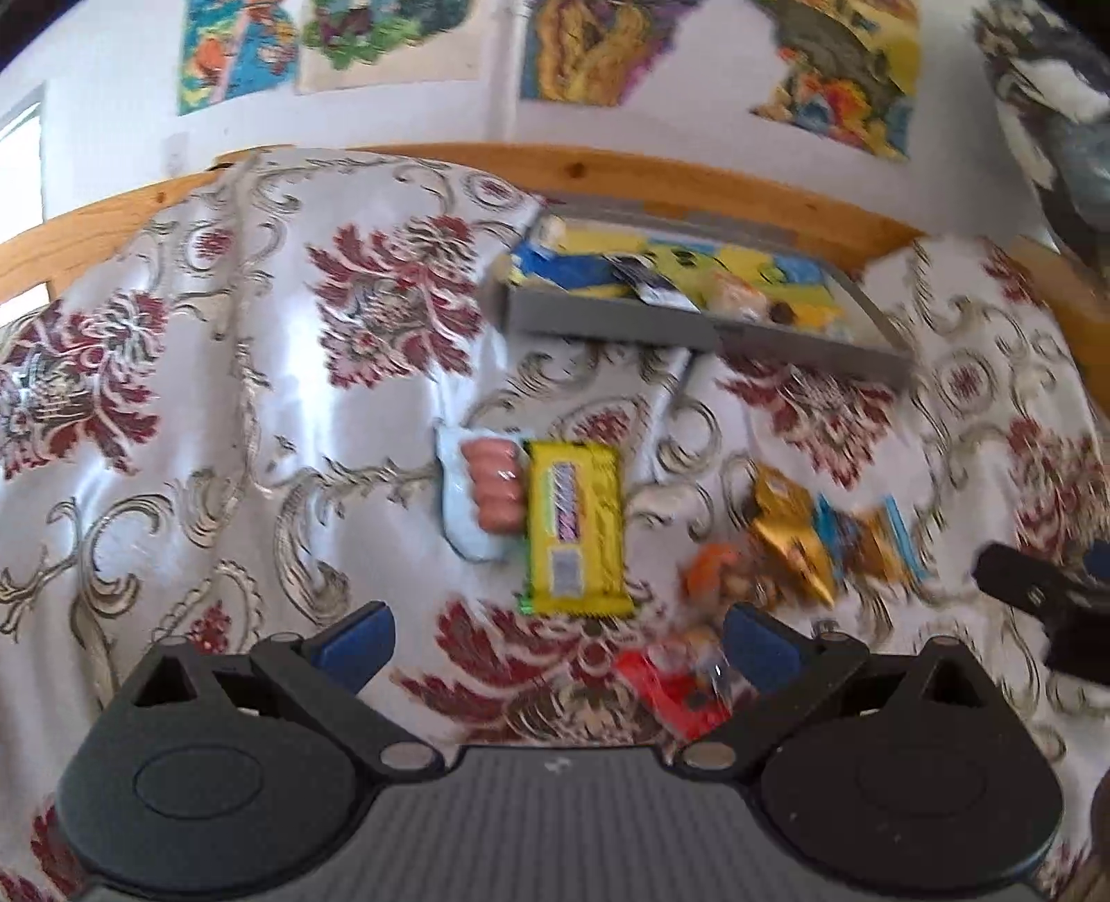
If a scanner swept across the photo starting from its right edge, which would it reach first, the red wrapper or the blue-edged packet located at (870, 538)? The blue-edged packet.
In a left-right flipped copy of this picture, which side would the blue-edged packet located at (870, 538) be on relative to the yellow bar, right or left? Left.
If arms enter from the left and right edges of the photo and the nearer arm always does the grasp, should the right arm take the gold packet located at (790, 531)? Yes.
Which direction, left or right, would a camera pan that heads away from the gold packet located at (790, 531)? Left.
